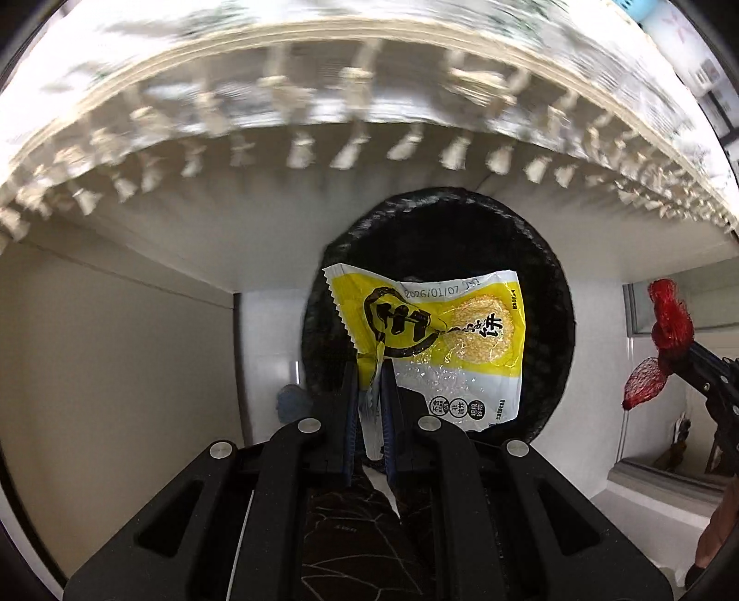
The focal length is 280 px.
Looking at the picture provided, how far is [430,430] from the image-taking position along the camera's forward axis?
2.82 inches

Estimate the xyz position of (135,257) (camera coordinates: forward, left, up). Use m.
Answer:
(0.308, 0.336, 0.067)

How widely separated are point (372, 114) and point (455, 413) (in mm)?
142

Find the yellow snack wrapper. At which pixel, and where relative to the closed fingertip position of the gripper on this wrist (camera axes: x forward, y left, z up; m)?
(444, 338), offset (-0.010, -0.034, 0.020)

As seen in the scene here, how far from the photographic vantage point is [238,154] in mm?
130

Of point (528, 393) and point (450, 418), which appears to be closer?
point (450, 418)

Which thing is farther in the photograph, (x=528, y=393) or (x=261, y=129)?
(x=528, y=393)

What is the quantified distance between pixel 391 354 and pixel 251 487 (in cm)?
7.8

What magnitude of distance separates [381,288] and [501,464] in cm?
8.1

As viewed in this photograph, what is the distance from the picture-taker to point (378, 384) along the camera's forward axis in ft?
0.375

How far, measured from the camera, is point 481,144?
13.9 centimetres

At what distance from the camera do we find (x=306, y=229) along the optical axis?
32.8 centimetres

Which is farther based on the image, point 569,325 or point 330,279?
point 569,325

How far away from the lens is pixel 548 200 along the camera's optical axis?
24.4 centimetres

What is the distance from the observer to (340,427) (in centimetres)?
7.9

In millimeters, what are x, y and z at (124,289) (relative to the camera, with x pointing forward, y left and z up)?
(285, 333, 20)

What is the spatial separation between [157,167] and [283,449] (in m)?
0.161

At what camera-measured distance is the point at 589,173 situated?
0.484 feet

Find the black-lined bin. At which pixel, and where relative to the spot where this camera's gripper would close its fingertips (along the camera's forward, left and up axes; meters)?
(554, 296), offset (0.135, -0.208, 0.043)
